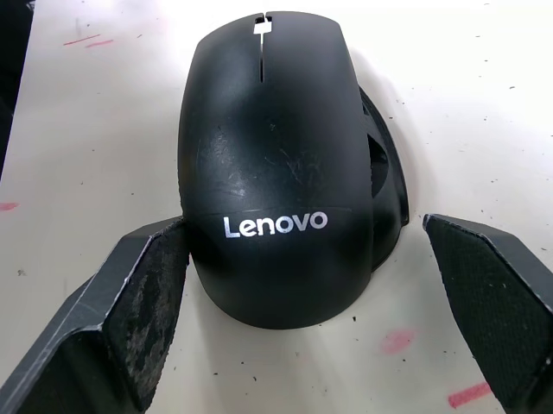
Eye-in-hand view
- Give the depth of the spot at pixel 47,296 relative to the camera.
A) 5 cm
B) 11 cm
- B)
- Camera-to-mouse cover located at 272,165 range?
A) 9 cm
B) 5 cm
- A)
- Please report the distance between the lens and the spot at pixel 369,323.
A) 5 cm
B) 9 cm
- B)
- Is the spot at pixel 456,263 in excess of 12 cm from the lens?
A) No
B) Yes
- A)
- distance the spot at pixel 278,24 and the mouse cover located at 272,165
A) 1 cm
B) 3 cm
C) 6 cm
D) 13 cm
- C)
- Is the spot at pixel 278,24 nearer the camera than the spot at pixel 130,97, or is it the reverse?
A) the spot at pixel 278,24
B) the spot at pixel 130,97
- A)
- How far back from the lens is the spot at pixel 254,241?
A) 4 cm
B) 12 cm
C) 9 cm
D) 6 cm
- C)
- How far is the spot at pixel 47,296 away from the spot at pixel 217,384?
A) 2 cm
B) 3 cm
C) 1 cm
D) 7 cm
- D)
